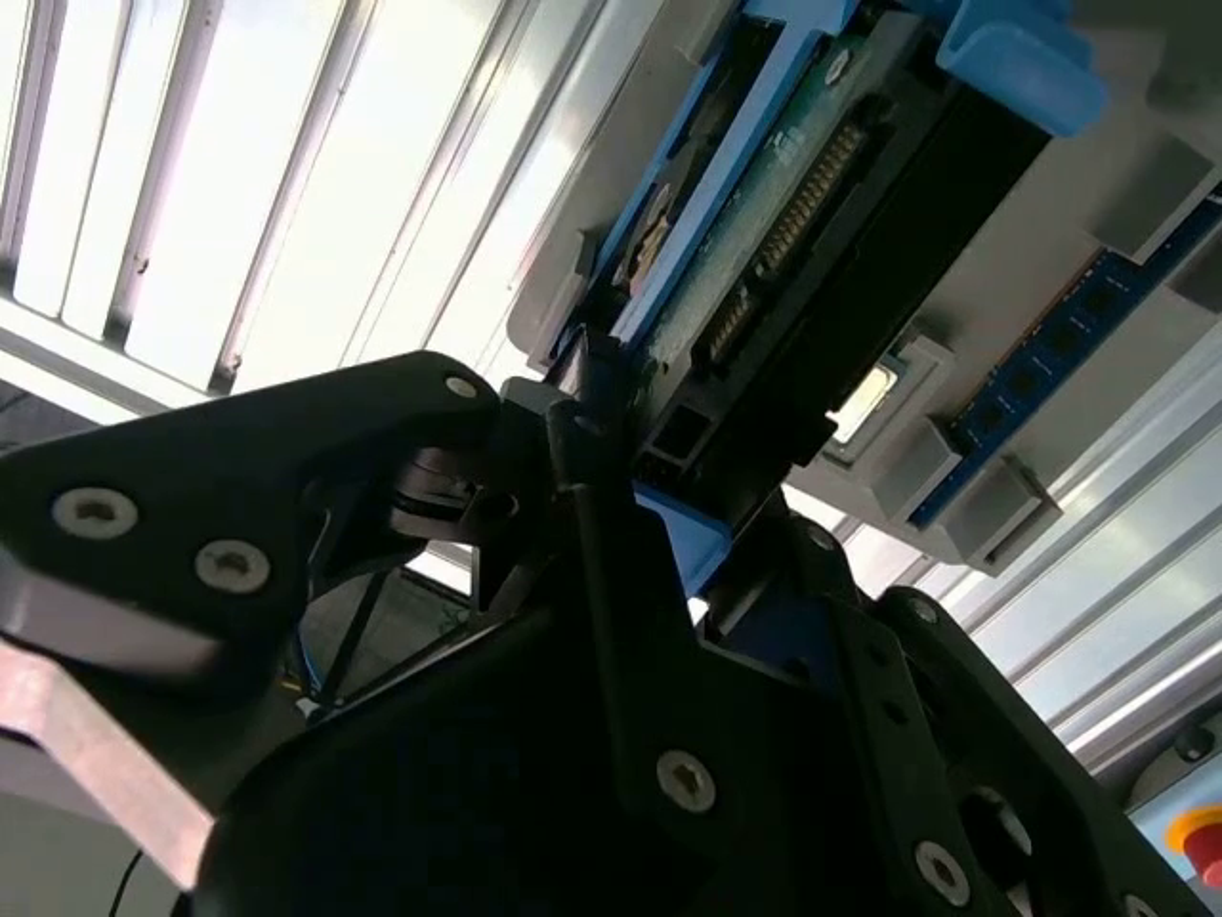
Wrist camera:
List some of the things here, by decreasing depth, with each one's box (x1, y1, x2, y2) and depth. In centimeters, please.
- blue RAM module: [909, 185, 1222, 527]; 23.1 cm
- blue plastic bracket: [613, 0, 857, 350]; 12.1 cm
- blue plastic bracket: [634, 483, 733, 598]; 11.5 cm
- blue plastic bracket: [905, 0, 1107, 138]; 7.8 cm

